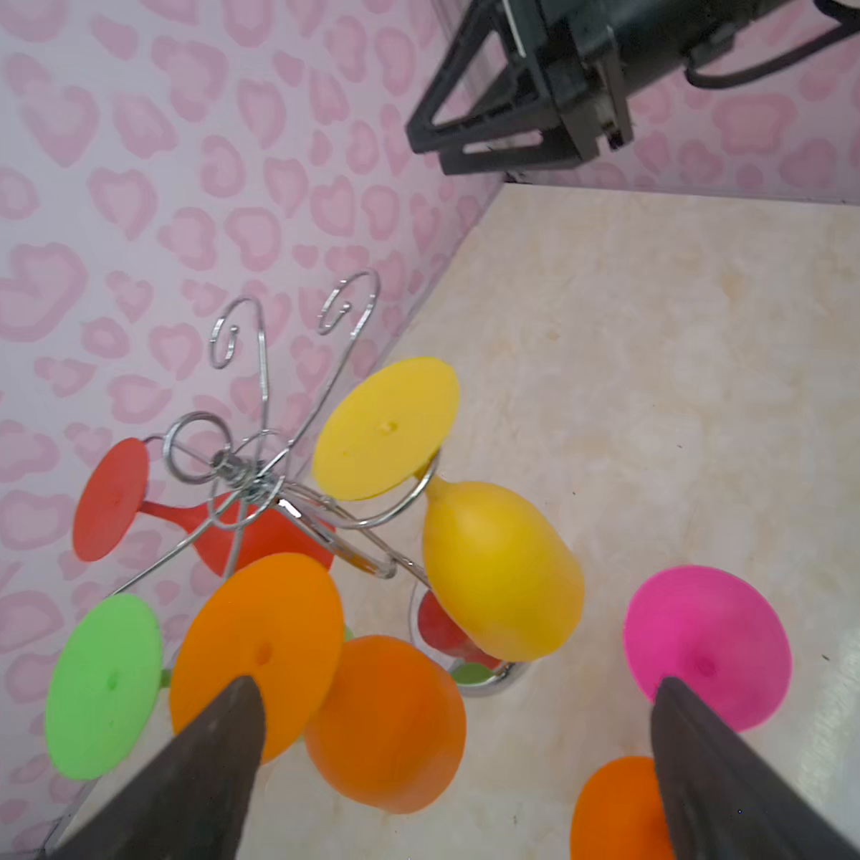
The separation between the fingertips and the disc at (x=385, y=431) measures 13.5 cm.
